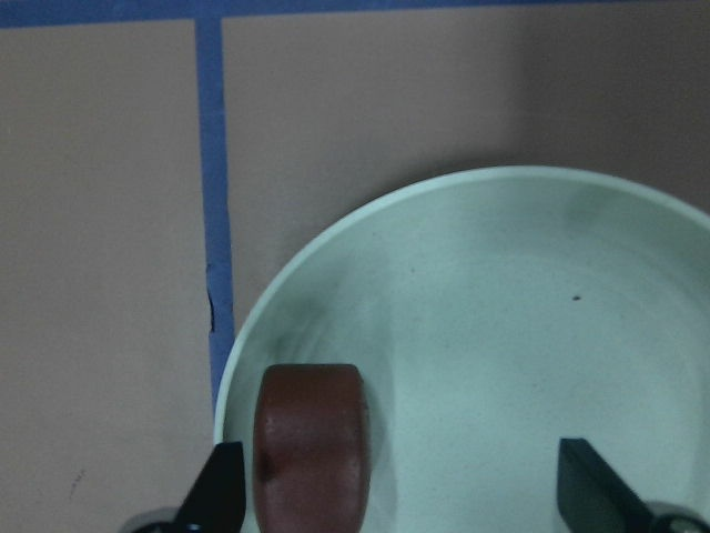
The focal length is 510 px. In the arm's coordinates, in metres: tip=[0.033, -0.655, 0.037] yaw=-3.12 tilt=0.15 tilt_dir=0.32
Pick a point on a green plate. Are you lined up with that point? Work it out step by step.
Green plate: at (516, 308)
Spot straight below the gripper: (402, 412)
Offset right in the image ≈ 0.040 m
Offset up in the image ≈ 0.040 m
Image right, in the arm's axes = (cos(yaw), sin(yaw)) = (cos(-3.12), sin(-3.12)) = (-1.000, -0.022)
Image up, in the arm's axes = (-sin(yaw), cos(yaw)) = (0.022, -1.000)
Move = offset right * image right + offset up * image up = 0.040 * (-1.000, -0.022) + 0.040 * (0.022, -1.000) = (-0.039, -0.041) m
New position = tip + move = (0.033, -0.655) + (-0.039, -0.041) = (-0.006, -0.696) m
Length of the move = sqrt((-0.039)^2 + (-0.041)^2) = 0.057 m
Lined up (within 0.02 m)? 0.057 >= 0.02, so no
